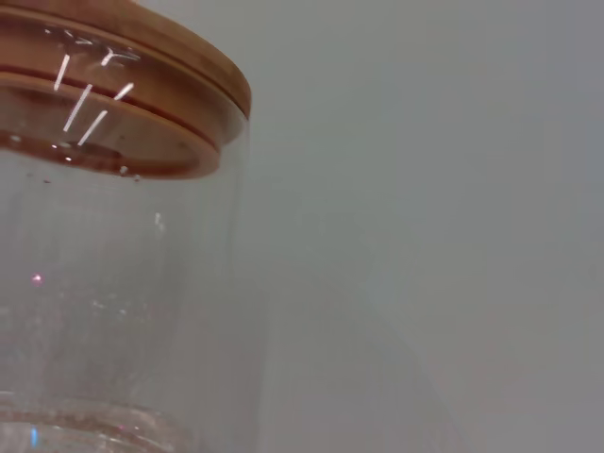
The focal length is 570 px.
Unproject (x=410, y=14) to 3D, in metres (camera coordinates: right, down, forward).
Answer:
(0.071, -0.149, 0.402)

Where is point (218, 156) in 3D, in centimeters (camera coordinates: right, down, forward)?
(-4.2, -3.4, 26.6)

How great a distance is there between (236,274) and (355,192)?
9.8 centimetres

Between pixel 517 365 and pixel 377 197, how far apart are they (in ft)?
0.473

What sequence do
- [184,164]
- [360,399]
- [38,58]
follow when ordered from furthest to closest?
[360,399], [184,164], [38,58]

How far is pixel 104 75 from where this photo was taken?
0.666 feet

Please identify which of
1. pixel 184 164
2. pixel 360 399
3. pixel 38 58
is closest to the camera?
pixel 38 58

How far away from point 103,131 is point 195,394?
0.649 ft

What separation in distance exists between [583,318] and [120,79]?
1.077 feet

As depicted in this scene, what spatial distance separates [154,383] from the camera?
0.364 metres

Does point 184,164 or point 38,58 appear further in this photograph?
point 184,164

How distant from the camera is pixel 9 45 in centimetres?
18.8

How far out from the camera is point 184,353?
375 mm

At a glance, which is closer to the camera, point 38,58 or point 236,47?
point 38,58

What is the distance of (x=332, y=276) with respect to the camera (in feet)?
1.257

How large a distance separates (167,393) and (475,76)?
297 mm

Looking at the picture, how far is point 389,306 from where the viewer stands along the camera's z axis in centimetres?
38.2

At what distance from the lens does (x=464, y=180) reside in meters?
0.393

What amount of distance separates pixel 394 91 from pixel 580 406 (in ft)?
0.802

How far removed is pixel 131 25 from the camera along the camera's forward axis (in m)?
0.198

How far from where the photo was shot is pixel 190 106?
229 mm

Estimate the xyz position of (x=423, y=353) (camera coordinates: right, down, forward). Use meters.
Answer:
(0.076, 0.083, 0.380)
